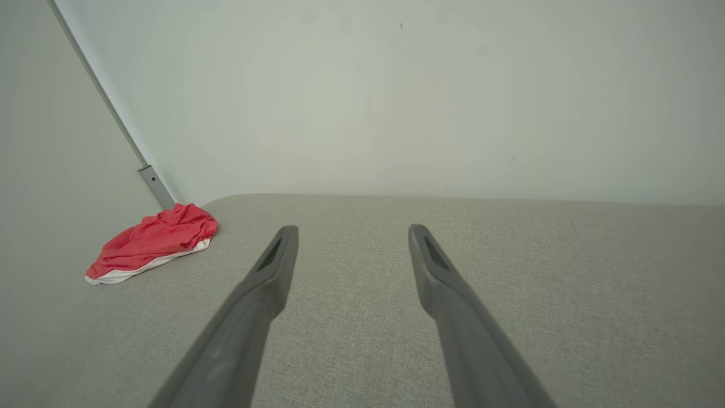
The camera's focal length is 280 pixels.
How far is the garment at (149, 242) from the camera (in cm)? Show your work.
Real span ≈ 21.0 cm
Edges: (91, 265), (213, 217)
Apparent span = sqrt((213 - 91)^2 + (265 - 217)^2) = 131 px
Depth = focal length * real span / apparent span = 280 * 21.0 / 131 = 44.9 cm
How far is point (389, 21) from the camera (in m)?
0.45
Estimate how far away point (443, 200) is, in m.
0.41
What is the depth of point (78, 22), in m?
0.73
